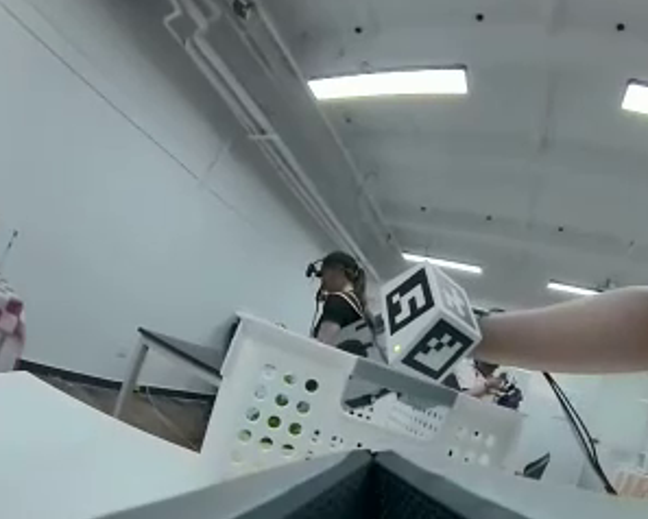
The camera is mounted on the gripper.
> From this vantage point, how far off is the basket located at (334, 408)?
~0.21 m
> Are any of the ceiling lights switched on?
Yes, the ceiling lights are on.
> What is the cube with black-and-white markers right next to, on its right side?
A person's bare forearm.
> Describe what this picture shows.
A tilted view of a white-walled room shows a white plastic basket with holes, a marker-covered cube by someone's forearm, and a person wearing head-mounted gear in the background.
